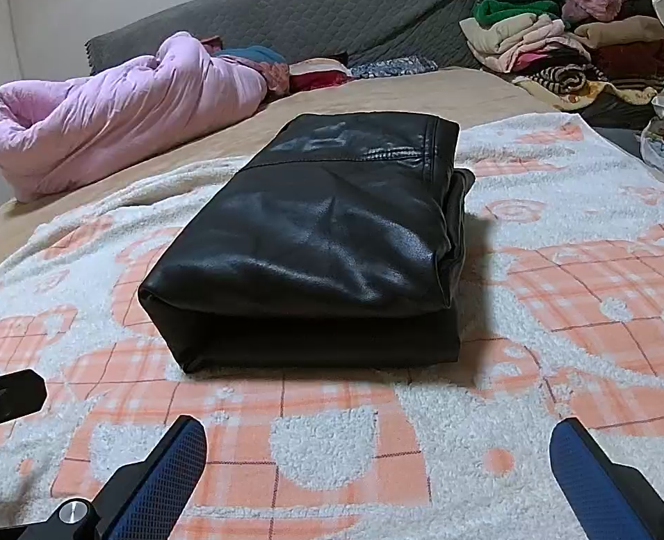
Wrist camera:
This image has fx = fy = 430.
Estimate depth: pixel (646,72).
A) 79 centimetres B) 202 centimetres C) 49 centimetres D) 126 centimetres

D

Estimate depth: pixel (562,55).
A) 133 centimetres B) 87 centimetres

A

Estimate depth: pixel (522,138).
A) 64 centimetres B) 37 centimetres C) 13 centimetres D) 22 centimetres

A

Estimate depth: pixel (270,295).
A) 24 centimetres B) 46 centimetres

A

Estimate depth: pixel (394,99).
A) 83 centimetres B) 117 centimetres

B

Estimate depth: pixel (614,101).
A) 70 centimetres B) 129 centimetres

B

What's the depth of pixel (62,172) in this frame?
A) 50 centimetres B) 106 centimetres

B

